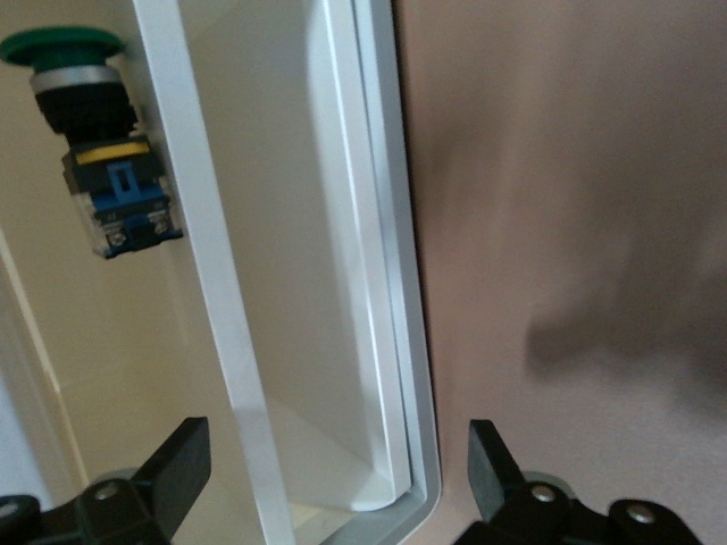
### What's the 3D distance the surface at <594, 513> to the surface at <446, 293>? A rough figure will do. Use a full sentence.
The distance separating the surface at <594, 513> and the surface at <446, 293> is roughly 101 millimeters.

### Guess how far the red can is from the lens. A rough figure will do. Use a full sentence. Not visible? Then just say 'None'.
None

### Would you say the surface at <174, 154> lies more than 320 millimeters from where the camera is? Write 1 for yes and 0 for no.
0

